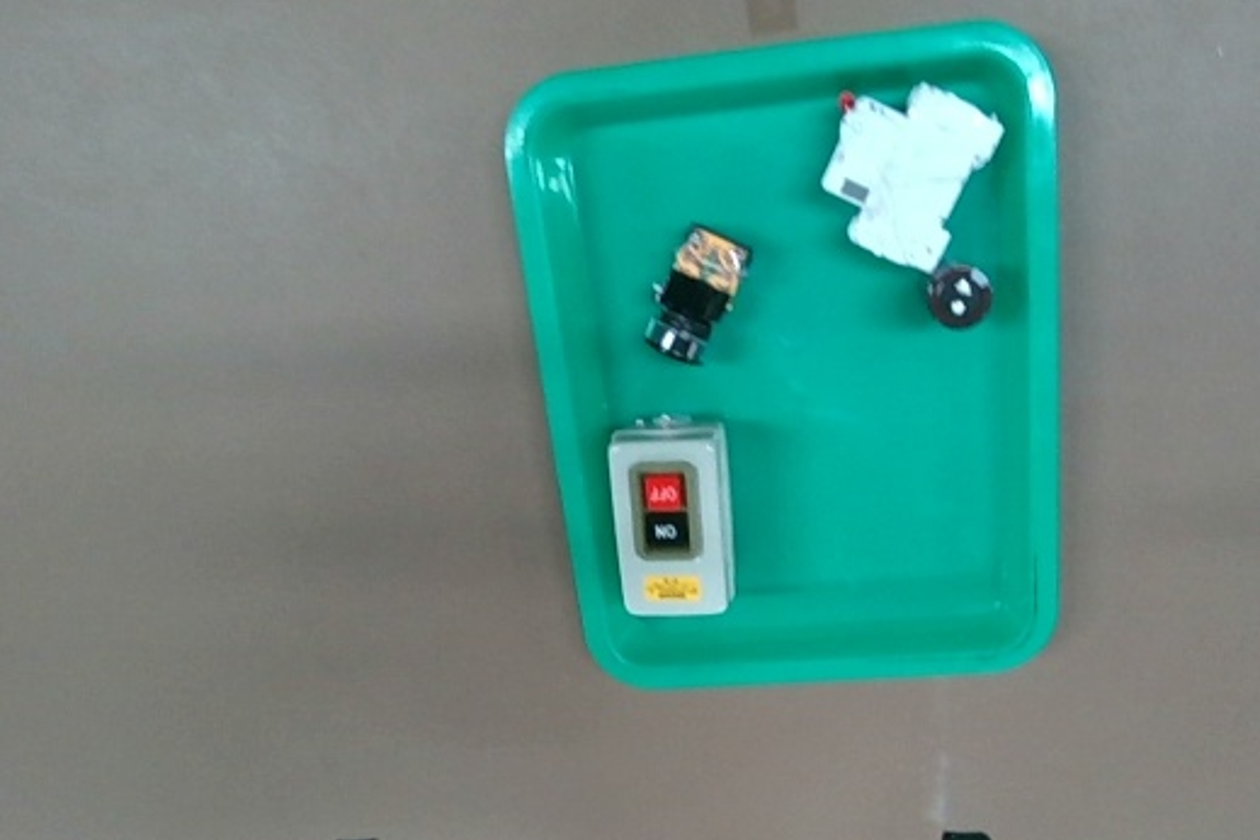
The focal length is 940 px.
If someone claimed the green tray near column 894, row 438 is larger than the switch box near column 673, row 462, would they be in error?
Answer: no
Standing equally far from each, which of the switch box near column 673, row 462 or the green tray near column 894, row 438 would call for the longer focal length to fill the shot?
Answer: the switch box
Which half of the picture would contain the part of the green tray near column 894, row 438, right or left, after a flip that keeps the top and bottom edges where they are?
Answer: left
